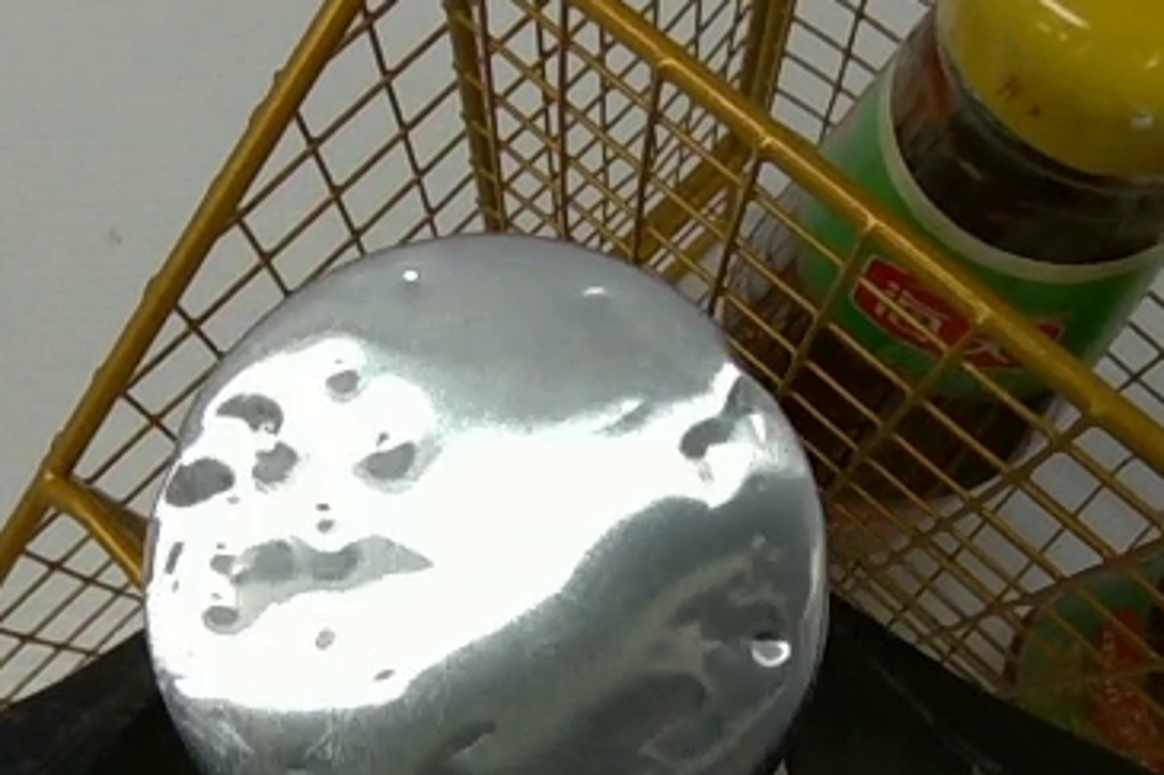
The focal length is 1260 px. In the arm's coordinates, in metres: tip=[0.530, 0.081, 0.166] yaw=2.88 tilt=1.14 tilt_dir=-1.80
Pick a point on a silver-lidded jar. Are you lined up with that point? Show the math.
Silver-lidded jar: pixel (486, 537)
Where the gripper would land if it went straight down: (512, 611)
Error right in the image ≈ 0.002 m
Error up in the image ≈ -0.001 m
Image right, in the arm's axes = (cos(yaw), sin(yaw)) = (cos(2.88), sin(2.88)) = (-0.966, 0.259)
Image up, in the arm's axes = (-sin(yaw), cos(yaw)) = (-0.259, -0.966)
Move = error right * image right + error up * image up = 0.002 * (-0.966, 0.259) + (-0.001) * (-0.259, -0.966) = (-0.002, 0.001) m
Target = tip + move = (0.530, 0.081) + (-0.002, 0.001) = (0.528, 0.082) m
Length of the move = sqrt((-0.002)^2 + 0.001^2) = 0.002 m
Lined up (within 0.02 m)? 0.002 < 0.02, so yes
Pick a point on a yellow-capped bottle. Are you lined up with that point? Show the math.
Yellow-capped bottle: pixel (1098, 90)
Where the gripper would land if it went straight down: (512, 611)
Error right in the image ≈ 0.050 m
Error up in the image ≈ 0.029 m
Image right, in the arm's axes = (cos(yaw), sin(yaw)) = (cos(2.88), sin(2.88)) = (-0.966, 0.259)
Image up, in the arm's axes = (-sin(yaw), cos(yaw)) = (-0.259, -0.966)
Move = error right * image right + error up * image up = 0.050 * (-0.966, 0.259) + 0.029 * (-0.259, -0.966) = (-0.056, -0.015) m
Target = tip + move = (0.530, 0.081) + (-0.056, -0.015) = (0.474, 0.066) m
Length of the move = sqrt((-0.056)^2 + (-0.015)^2) = 0.058 m
Lined up (within 0.02 m)? 0.058 >= 0.02, so no
